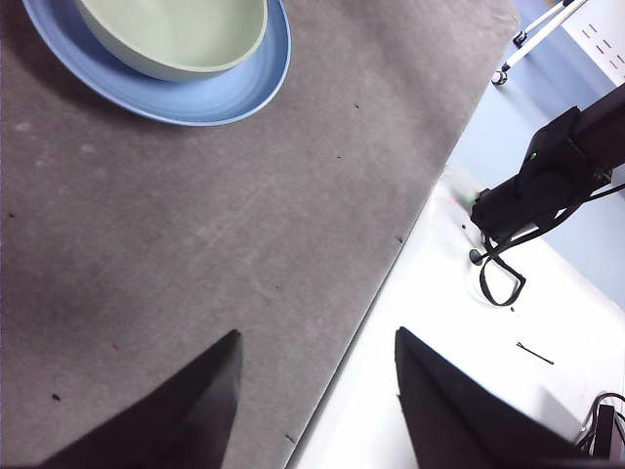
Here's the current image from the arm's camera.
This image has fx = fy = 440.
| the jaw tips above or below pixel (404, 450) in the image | above |
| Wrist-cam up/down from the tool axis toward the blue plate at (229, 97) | up |
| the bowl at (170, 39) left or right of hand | left |
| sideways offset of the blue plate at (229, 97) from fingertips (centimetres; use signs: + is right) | -8 |
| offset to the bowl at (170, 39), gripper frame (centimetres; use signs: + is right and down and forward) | (-14, -10, 33) |
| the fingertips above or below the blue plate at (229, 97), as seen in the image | below |
